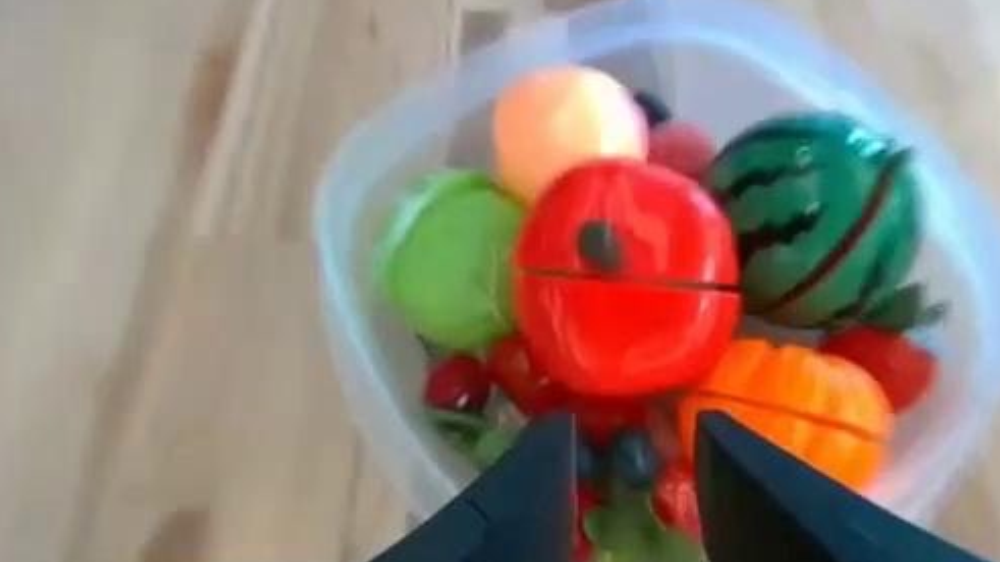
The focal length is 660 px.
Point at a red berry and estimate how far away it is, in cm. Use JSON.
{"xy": [901, 365], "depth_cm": 15.5}
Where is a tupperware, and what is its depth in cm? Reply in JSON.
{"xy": [693, 45], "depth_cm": 21.4}
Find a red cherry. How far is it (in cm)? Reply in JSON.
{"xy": [675, 487], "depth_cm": 15.5}
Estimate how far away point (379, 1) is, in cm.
27.1
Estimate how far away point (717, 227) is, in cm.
14.5
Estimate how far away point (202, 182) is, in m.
0.230
